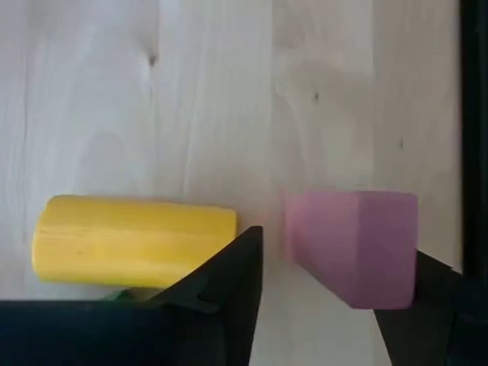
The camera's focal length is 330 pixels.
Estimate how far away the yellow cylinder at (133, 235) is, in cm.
10.5
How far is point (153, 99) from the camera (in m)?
0.13
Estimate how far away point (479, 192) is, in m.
0.16
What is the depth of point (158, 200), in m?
0.13
